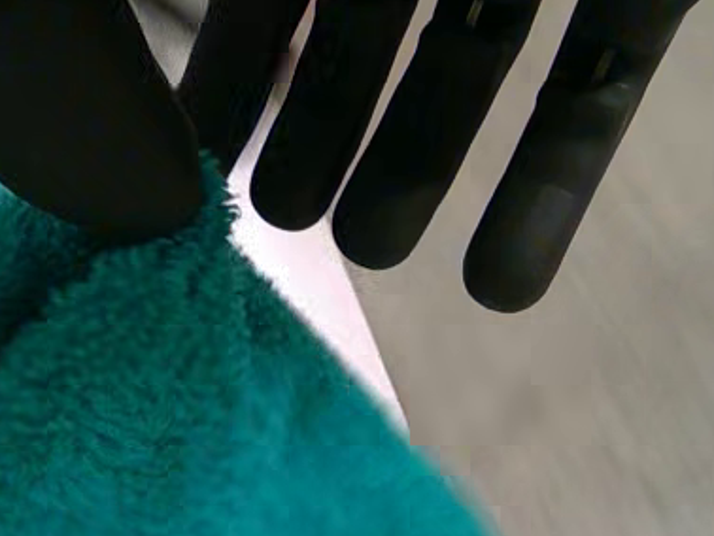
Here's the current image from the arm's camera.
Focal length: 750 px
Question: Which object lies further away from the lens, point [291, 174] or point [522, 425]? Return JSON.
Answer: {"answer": "point [522, 425]"}

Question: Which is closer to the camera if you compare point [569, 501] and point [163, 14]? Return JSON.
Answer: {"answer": "point [163, 14]"}

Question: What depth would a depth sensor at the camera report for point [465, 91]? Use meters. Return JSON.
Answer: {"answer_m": 0.138}

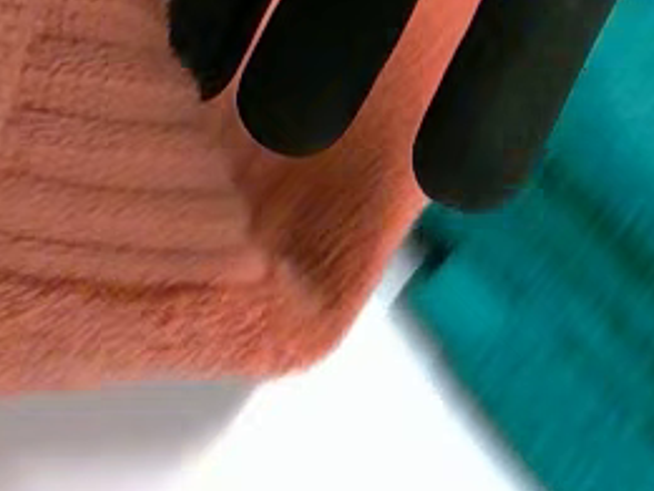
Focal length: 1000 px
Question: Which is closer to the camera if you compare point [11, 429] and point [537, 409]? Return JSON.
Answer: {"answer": "point [11, 429]"}

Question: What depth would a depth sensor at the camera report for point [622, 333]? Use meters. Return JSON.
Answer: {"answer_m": 0.225}

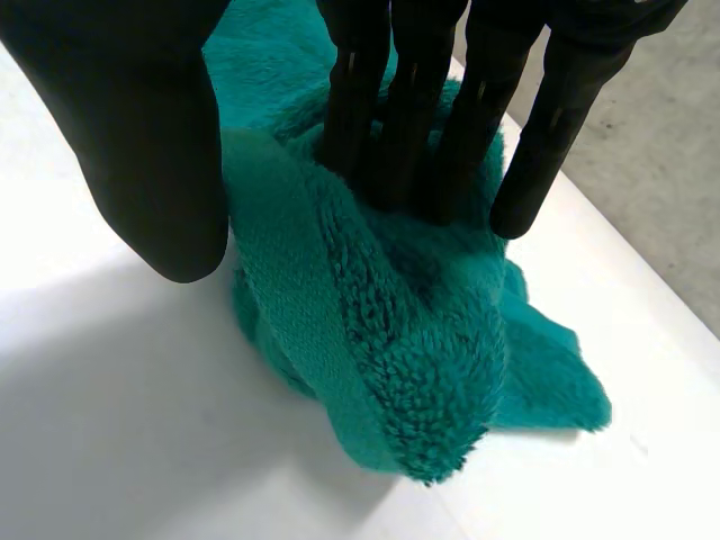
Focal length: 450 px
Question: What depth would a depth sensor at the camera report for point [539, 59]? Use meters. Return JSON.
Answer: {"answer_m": 0.592}

